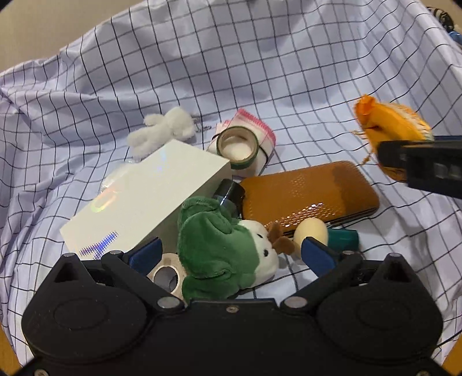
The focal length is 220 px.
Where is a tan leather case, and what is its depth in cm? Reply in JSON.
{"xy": [332, 192], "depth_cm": 21.1}
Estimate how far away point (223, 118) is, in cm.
38.5
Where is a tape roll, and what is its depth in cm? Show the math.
Location: (241, 133)
Endpoints: (223, 131), (253, 161)
Apparent size = sqrt((253 - 223)^2 + (161 - 131)^2) = 42 px
Physical size: about 4.9 cm
Depth = focal length * physical size / apparent size = 220 * 4.9 / 42 = 25.7 cm
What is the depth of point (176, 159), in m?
0.232
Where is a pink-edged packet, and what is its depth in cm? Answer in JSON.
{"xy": [244, 119], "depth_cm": 26.3}
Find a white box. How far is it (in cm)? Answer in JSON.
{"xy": [137, 210], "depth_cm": 18.1}
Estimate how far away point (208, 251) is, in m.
0.139
